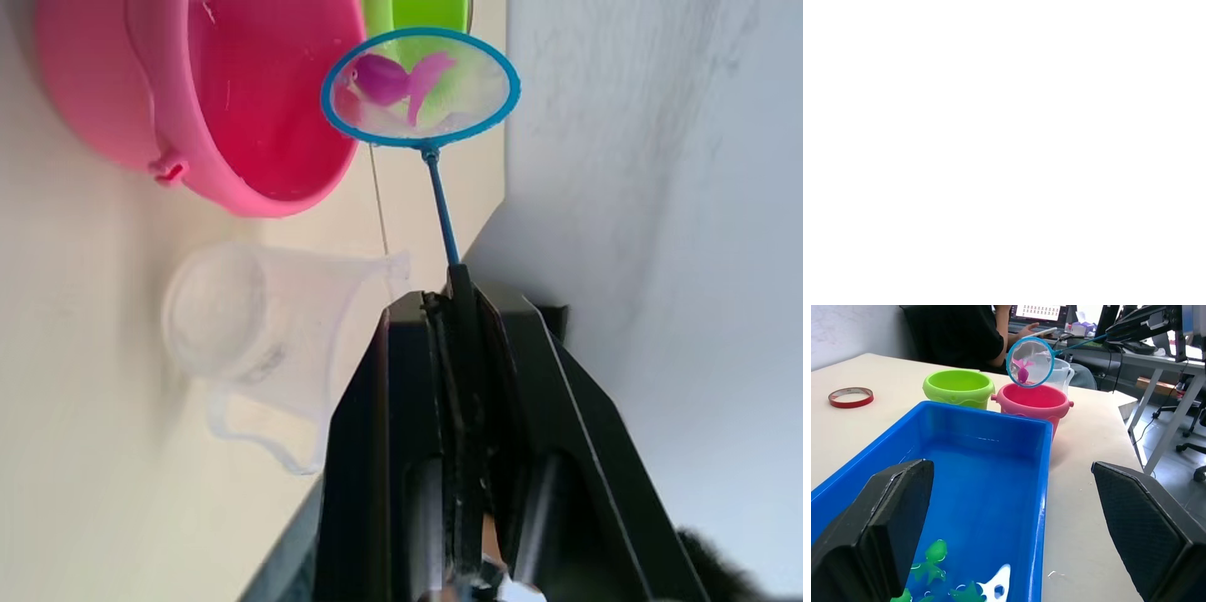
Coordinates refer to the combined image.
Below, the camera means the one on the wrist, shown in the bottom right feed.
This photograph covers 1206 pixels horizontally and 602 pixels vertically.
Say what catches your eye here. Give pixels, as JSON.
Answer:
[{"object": "net", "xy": [1029, 362]}]

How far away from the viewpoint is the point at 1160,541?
6.1cm

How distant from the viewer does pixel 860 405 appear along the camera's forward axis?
0.514 metres

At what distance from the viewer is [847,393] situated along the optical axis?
0.565 metres

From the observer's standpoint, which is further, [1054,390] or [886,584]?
[1054,390]

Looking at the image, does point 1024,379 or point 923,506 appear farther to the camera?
point 1024,379

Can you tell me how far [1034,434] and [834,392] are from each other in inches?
18.86

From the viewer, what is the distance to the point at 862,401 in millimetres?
516

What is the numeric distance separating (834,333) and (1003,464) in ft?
2.375

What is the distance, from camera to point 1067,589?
0.222 meters

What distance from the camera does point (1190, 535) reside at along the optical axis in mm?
55

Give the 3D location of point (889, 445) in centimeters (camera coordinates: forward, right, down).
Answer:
(29.0, -14.2, -0.9)

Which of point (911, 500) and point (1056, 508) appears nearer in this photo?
point (911, 500)

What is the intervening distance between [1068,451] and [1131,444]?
0.147 metres

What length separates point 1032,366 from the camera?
15.45 inches

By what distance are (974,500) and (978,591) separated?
0.360 ft

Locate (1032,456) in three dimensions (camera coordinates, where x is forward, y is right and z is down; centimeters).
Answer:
(37.0, 3.8, 0.6)

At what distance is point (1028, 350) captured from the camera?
37.9 centimetres
